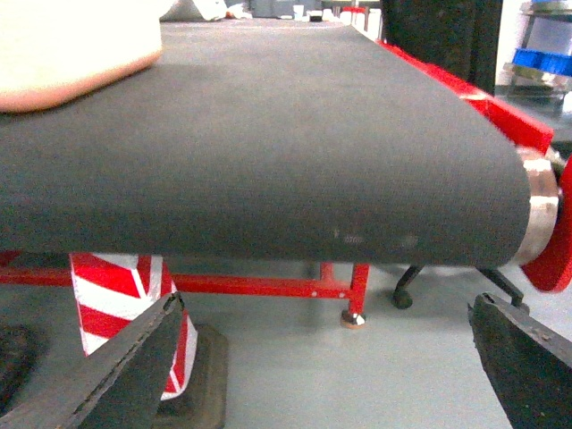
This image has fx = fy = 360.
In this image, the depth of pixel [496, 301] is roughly 9.1 cm.
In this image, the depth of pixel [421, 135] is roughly 25.6 cm.
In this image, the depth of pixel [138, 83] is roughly 38.3 cm.
